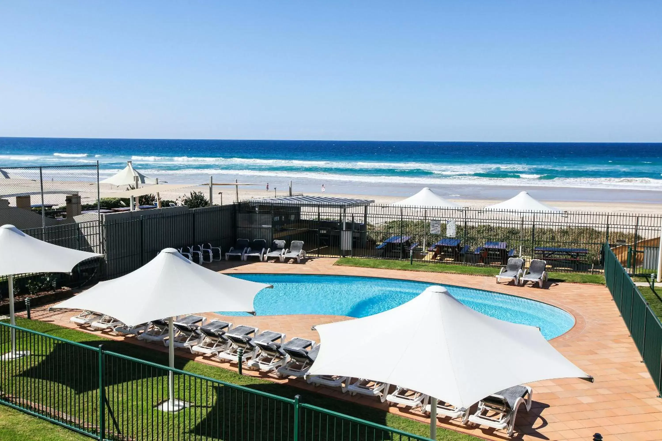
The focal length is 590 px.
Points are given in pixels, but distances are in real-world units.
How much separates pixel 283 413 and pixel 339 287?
10020 millimetres

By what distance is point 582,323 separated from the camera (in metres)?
13.7

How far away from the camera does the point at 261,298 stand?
16.9m

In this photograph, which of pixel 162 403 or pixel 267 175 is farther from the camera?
pixel 267 175

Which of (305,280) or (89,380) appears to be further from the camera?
(305,280)

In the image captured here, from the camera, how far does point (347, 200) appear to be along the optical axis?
72.5 feet

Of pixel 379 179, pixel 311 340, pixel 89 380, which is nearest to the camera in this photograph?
pixel 89 380

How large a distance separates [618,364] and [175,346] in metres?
8.29

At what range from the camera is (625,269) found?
17094 millimetres

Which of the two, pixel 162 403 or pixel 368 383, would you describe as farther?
pixel 368 383

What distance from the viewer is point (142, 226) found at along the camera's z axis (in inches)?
705

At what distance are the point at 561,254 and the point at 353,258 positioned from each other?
7223 millimetres

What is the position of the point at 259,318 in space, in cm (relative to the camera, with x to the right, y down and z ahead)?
(-167, 231, 1388)

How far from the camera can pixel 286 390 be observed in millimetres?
9398

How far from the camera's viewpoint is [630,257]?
18984 mm

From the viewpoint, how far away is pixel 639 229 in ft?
91.7

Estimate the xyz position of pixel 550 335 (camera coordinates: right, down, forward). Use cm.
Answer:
(513, 270, 1382)

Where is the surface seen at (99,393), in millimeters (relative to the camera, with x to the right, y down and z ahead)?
(-3171, 2372, 8094)

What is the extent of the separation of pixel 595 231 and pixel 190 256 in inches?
639

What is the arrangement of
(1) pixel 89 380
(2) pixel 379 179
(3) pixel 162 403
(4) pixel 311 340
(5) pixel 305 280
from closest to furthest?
(3) pixel 162 403
(1) pixel 89 380
(4) pixel 311 340
(5) pixel 305 280
(2) pixel 379 179

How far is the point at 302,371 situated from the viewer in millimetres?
9906

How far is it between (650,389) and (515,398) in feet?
10.2

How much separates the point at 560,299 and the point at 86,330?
39.1ft
